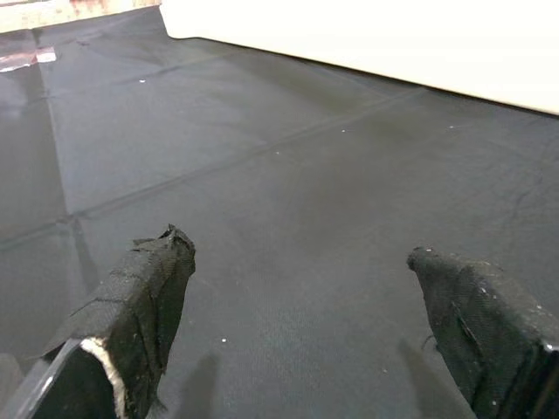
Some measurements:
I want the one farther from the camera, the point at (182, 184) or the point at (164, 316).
The point at (182, 184) is further away.

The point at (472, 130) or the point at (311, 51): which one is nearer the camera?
I'd say the point at (472, 130).

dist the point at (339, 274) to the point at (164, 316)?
My estimate is 12 cm.

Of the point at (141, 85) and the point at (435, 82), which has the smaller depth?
Closer: the point at (435, 82)

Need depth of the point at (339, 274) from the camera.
Around 18 cm.

